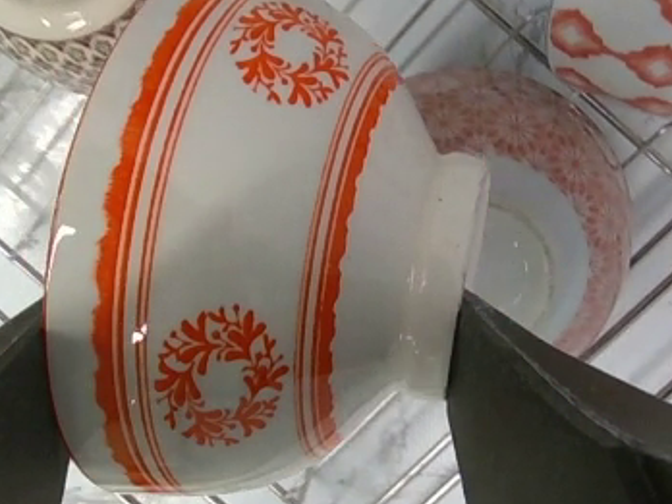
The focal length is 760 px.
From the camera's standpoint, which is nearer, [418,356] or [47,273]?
[47,273]

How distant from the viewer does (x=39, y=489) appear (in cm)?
11.7

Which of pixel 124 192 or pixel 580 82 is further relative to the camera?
pixel 580 82

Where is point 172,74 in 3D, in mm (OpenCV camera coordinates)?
(-25, -28, 114)

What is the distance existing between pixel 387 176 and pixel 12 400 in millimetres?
66

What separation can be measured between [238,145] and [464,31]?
19.8 cm

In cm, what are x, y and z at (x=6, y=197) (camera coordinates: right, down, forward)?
(-14.4, -2.3, 31.7)

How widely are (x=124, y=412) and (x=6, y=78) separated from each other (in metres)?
0.239

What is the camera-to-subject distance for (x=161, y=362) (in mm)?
112

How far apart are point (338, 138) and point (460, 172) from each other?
2.5cm

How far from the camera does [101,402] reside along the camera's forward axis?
11.4cm

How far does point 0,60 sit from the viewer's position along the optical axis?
302 millimetres

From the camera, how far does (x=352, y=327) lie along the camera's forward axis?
0.121m

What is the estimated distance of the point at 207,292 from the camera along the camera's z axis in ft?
0.365

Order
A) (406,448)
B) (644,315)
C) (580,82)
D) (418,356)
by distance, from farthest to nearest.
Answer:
(406,448)
(644,315)
(580,82)
(418,356)

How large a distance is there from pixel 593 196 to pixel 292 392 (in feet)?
0.477

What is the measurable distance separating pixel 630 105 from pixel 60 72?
0.176 meters

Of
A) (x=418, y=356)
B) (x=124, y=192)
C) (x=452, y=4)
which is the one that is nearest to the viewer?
(x=124, y=192)

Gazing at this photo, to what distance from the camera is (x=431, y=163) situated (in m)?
0.133

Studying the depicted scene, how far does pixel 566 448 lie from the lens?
0.090 metres

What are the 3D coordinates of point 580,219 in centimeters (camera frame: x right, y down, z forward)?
(7.1, -1.0, 22.8)

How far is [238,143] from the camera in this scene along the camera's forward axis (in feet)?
0.371
